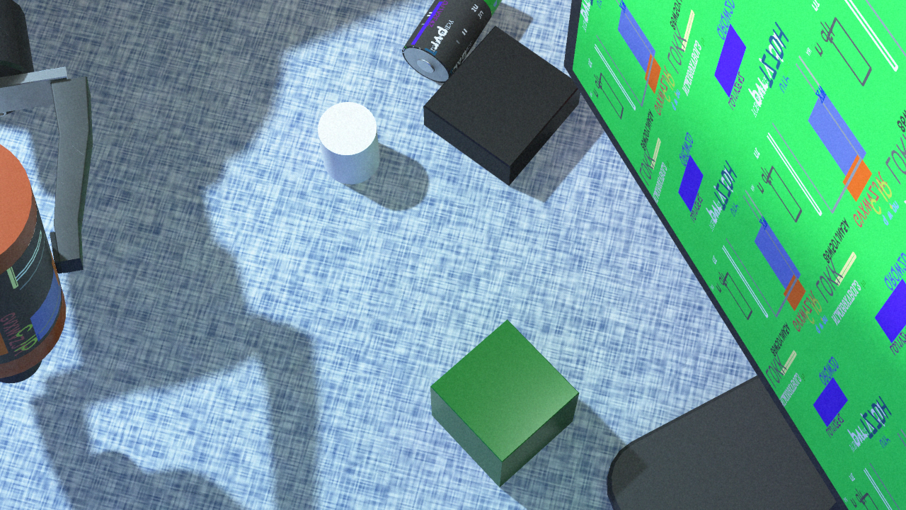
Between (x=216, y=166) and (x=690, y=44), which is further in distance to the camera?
(x=216, y=166)

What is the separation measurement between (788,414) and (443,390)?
0.172 meters

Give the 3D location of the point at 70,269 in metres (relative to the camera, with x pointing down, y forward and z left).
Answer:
(0.007, 0.763, 0.177)

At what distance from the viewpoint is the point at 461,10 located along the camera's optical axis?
946mm

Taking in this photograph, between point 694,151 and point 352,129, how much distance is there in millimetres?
231

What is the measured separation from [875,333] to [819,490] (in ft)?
0.769

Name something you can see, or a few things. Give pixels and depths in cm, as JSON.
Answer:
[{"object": "box", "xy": [501, 105], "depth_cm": 93.1}, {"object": "block", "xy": [503, 402], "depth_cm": 83.8}]

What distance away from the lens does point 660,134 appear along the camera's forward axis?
30.75 inches

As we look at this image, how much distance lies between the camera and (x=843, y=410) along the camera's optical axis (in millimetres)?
724

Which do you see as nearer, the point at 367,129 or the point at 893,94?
the point at 893,94

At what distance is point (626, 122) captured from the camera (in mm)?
822

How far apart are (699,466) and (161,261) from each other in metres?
0.317

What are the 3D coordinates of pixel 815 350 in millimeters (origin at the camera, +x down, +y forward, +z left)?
(42, 723, -158)

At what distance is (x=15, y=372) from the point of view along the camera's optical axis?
768mm

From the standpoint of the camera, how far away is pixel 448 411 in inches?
33.35

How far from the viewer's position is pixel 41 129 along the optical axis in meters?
0.954

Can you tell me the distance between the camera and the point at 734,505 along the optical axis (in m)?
0.862
